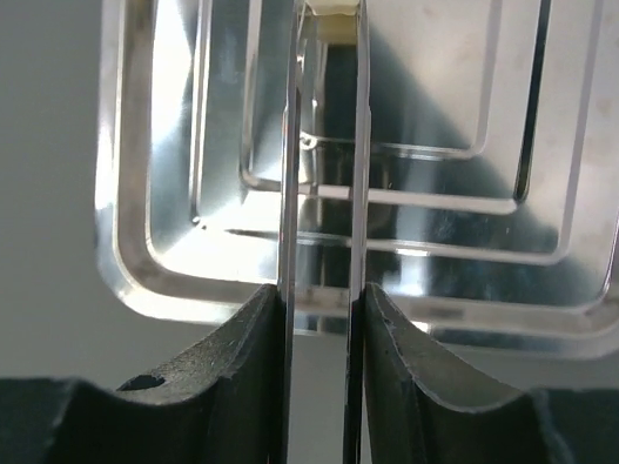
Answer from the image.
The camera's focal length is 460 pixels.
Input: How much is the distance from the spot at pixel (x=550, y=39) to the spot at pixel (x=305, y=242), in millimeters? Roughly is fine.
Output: 142 millimetres
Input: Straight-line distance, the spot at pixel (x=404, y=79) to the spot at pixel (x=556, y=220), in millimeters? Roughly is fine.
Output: 95 millimetres
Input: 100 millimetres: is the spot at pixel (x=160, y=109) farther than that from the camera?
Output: yes
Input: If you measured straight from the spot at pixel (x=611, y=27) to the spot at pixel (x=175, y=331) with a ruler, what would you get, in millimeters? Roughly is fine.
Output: 243 millimetres
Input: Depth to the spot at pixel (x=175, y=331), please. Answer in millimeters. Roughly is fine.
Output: 226 millimetres
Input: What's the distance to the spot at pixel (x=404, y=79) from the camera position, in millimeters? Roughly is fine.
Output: 204 millimetres
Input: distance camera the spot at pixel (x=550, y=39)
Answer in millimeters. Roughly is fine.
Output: 197 millimetres
